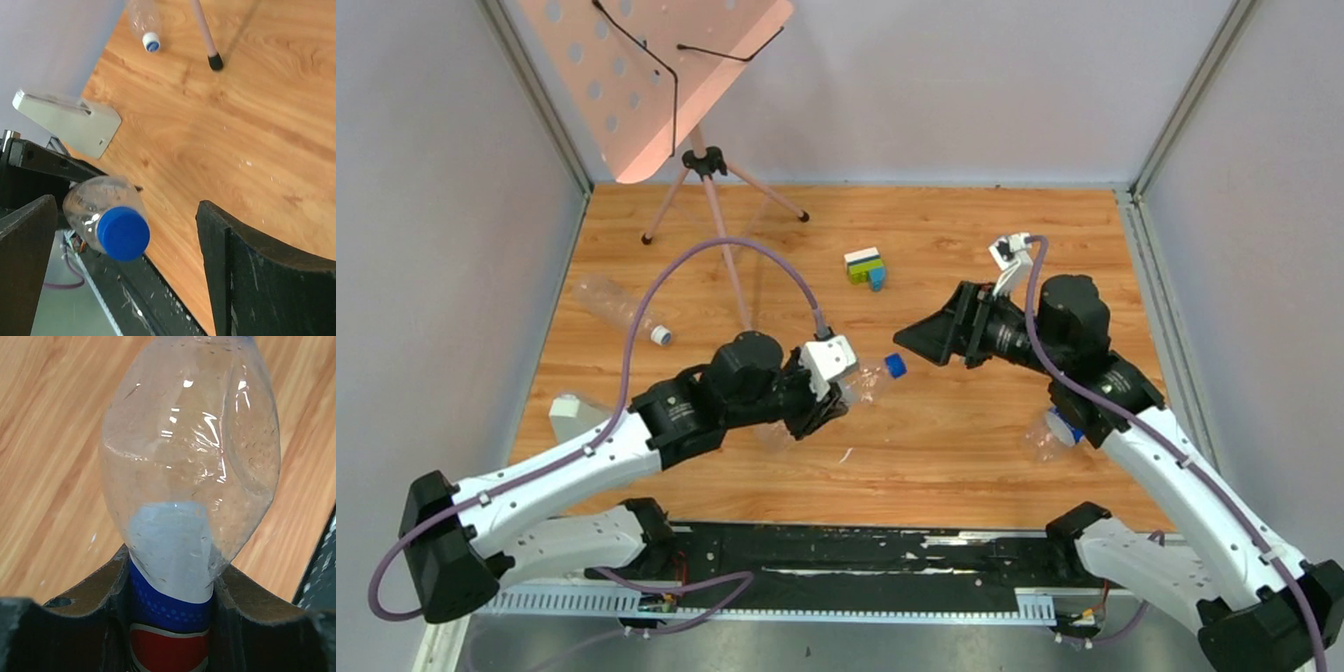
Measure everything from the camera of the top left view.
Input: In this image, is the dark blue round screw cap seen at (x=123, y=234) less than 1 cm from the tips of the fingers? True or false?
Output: false
